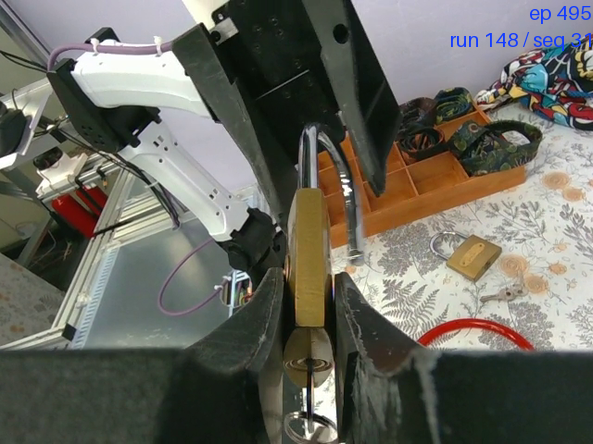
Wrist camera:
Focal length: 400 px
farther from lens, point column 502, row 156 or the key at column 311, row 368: point column 502, row 156
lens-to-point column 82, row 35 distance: 0.73m
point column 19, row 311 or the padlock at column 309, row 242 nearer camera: the padlock at column 309, row 242
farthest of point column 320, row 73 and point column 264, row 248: point column 264, row 248
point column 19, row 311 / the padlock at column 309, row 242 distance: 2.60m
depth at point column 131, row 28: 0.72m
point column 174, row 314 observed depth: 0.77m
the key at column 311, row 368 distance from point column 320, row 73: 0.17m
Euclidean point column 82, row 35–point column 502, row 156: 0.75m
